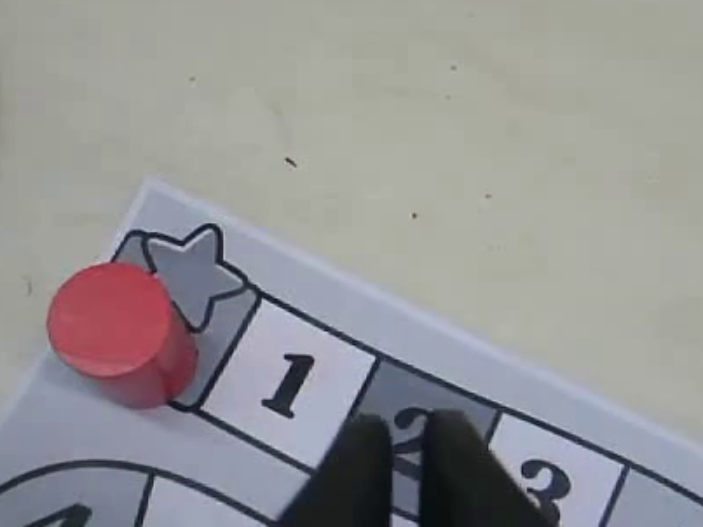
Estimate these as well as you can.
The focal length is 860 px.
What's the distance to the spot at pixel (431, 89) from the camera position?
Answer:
0.331 metres.
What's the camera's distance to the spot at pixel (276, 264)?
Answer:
0.305 metres.
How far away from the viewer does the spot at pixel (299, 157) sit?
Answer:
0.319 metres.
